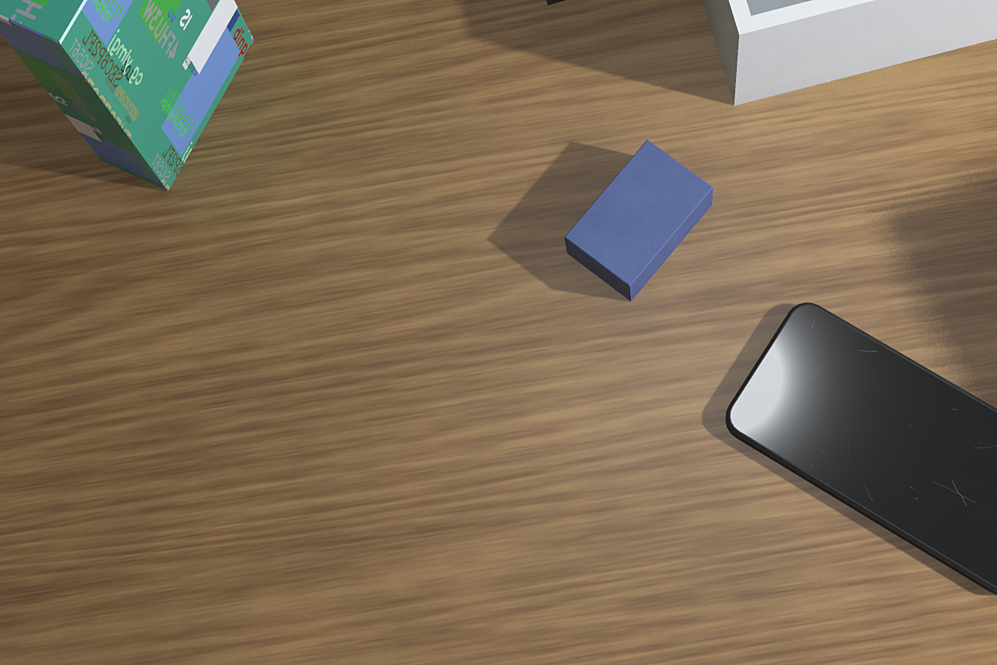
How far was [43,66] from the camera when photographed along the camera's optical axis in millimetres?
767

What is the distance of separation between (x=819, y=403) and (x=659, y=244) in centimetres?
9.8

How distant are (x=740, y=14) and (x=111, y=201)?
304 millimetres

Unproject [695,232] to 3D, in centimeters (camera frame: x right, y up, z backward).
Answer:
(8.9, 4.5, -84.5)

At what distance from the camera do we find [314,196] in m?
0.867

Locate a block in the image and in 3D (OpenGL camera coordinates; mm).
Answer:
[639,219], at (62, 49, -825)

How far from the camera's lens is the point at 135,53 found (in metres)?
0.783

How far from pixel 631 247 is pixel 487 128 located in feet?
0.320

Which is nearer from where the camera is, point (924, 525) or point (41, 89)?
point (924, 525)

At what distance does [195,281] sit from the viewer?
86.0 centimetres

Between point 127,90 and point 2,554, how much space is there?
21.4 cm

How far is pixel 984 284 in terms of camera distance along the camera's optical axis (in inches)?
32.52

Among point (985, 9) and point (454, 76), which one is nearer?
point (985, 9)

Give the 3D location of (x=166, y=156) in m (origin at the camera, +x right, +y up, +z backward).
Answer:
(-0.151, 0.080, -0.855)

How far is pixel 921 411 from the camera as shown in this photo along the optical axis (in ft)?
2.638

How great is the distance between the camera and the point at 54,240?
873mm

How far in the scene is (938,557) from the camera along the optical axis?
78.7cm
